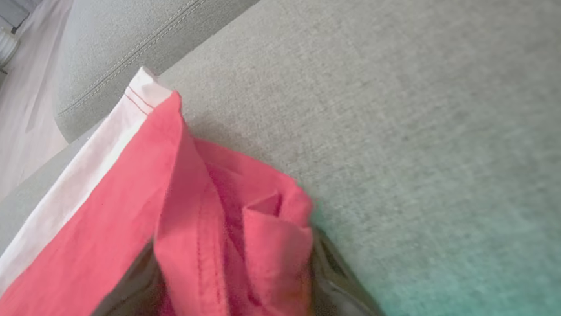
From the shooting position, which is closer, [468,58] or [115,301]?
[115,301]

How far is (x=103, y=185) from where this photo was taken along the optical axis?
14.1cm

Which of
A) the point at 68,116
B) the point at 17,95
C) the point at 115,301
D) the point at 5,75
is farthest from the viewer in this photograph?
the point at 5,75

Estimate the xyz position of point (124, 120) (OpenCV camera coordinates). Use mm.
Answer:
(-79, -20, 158)

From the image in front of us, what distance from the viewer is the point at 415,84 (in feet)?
0.347

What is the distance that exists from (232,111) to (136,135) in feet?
0.152

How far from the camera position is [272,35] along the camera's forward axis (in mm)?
161

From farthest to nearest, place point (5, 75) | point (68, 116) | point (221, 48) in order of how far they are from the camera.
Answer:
1. point (5, 75)
2. point (68, 116)
3. point (221, 48)

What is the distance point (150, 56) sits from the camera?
0.381m

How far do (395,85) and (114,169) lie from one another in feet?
0.399

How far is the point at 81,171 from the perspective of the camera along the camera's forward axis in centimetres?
15.3

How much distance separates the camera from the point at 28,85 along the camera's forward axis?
1860mm

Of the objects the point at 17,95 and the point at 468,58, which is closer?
the point at 468,58

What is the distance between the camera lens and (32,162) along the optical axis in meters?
1.253

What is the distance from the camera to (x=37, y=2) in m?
3.074

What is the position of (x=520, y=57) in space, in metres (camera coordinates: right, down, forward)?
(0.062, -0.025, 0.094)

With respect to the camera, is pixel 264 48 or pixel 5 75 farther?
pixel 5 75

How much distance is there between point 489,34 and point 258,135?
76mm

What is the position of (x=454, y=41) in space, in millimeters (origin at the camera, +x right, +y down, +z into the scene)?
(51, -34, 108)

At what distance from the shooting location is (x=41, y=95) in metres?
1.629

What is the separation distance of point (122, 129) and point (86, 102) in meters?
0.310

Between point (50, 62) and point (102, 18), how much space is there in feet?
6.145

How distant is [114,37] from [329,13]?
339 millimetres
